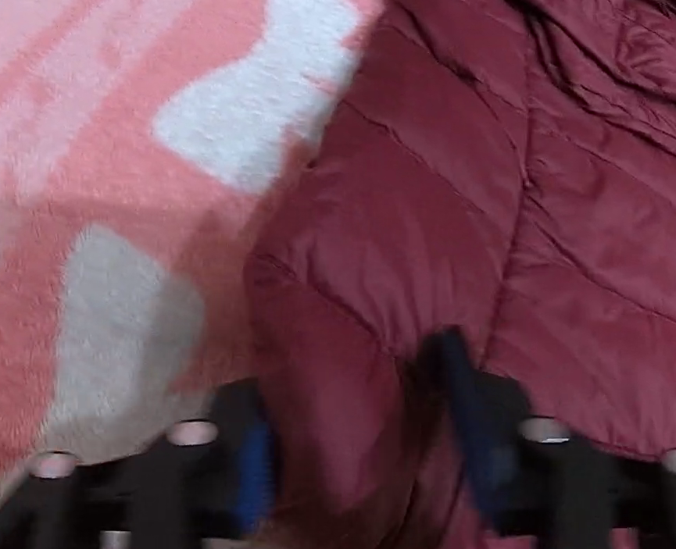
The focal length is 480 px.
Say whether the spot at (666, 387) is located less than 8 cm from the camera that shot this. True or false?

false

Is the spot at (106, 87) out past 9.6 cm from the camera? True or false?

true

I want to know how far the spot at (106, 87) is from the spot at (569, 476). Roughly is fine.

approximately 17 cm

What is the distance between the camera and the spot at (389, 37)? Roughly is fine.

approximately 18 cm

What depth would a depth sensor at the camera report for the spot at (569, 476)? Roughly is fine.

approximately 6 cm

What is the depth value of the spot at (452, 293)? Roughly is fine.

approximately 14 cm

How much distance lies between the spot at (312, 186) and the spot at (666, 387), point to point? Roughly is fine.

approximately 15 cm

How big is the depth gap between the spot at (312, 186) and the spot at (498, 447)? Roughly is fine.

approximately 6 cm

